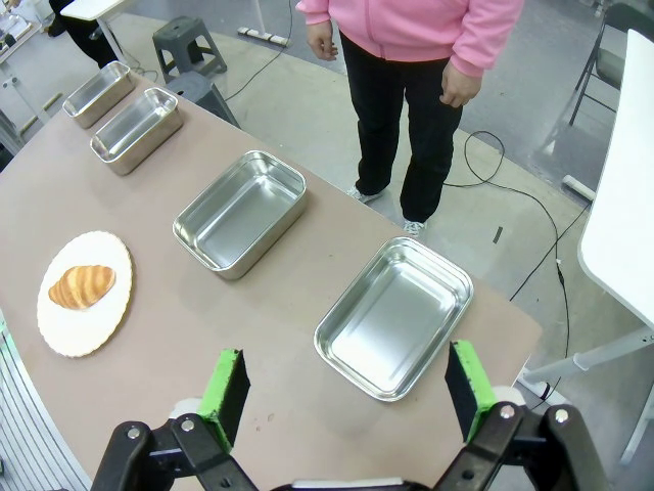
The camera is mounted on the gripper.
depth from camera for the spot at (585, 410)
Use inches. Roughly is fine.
43 in.
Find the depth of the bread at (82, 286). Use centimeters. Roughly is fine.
49 cm.
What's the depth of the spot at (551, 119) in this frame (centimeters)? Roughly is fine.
177 cm.
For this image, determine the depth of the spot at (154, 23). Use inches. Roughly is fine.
107 in.
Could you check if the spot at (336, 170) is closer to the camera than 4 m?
Yep.
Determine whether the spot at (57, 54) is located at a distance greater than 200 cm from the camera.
Yep.
